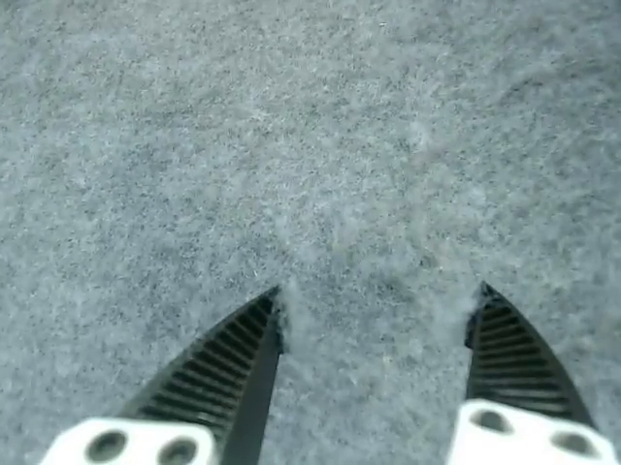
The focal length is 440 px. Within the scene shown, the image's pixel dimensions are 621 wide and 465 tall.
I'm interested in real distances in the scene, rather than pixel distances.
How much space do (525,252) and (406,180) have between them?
48 millimetres

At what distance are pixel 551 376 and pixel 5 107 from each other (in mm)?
270

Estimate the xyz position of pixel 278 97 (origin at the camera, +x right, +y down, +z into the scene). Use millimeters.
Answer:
(-13, -58, 190)

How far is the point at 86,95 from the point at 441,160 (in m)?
0.17

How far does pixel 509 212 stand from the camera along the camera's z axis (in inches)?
5.96

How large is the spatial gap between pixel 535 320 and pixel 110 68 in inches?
8.61

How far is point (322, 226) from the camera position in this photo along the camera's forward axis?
0.547 ft

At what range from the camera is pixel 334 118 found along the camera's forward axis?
180mm

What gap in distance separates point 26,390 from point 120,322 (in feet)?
0.16

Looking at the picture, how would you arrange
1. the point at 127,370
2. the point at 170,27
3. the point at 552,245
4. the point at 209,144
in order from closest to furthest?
the point at 552,245
the point at 127,370
the point at 209,144
the point at 170,27

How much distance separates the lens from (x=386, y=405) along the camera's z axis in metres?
0.14

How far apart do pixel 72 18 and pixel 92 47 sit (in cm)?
2.9

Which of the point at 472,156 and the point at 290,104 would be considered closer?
the point at 472,156

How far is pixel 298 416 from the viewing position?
14.8 centimetres

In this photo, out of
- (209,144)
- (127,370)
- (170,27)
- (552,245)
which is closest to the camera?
(552,245)

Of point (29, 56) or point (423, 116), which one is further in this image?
point (29, 56)

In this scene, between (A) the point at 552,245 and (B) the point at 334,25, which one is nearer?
(A) the point at 552,245

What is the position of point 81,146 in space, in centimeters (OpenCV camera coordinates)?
(-10.8, -4.0, 20.9)

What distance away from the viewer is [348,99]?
0.593ft

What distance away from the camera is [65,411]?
17.1 centimetres

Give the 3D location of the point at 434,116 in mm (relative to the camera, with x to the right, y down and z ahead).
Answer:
(48, -44, 169)

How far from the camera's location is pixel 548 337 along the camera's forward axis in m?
0.14

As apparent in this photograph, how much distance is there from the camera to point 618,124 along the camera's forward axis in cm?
15.1
